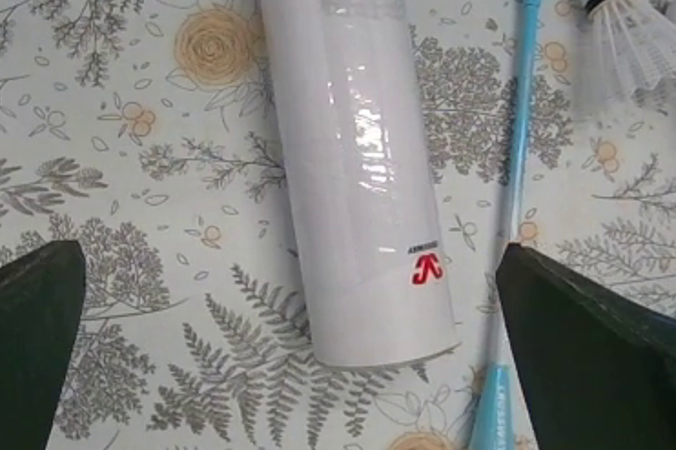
L/R of the white shuttlecock tube seen at (368, 232) w.r.t. gripper: right
gripper tip distance to the red logo: 16.8 cm
the white shuttlecock tube seen at (368, 232) distance along gripper axis: 9.3 cm
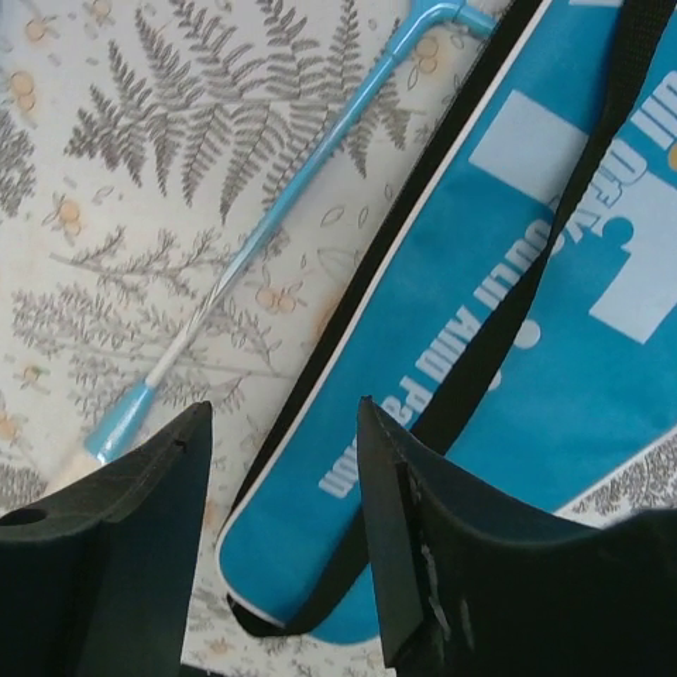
L/R of the bag seen at (621, 349) w.r.t. gripper: right
the bag seen at (621, 349) distance along gripper axis: 6.2 cm
